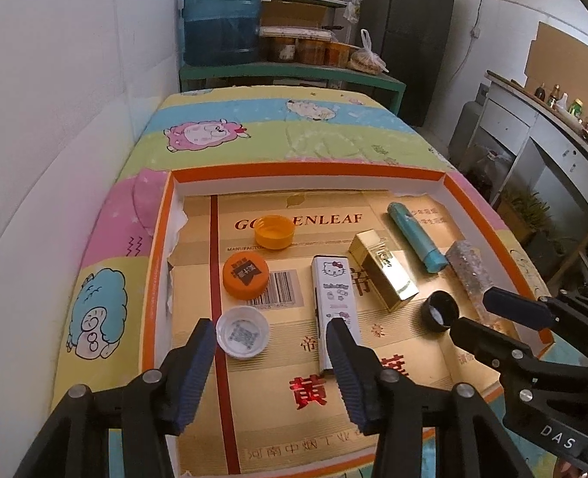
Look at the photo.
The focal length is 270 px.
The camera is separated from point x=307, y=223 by 225 mm.
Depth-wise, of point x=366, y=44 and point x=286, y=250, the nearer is point x=286, y=250.
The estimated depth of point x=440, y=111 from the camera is 1815 mm.
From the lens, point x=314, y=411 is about 125 mm away.
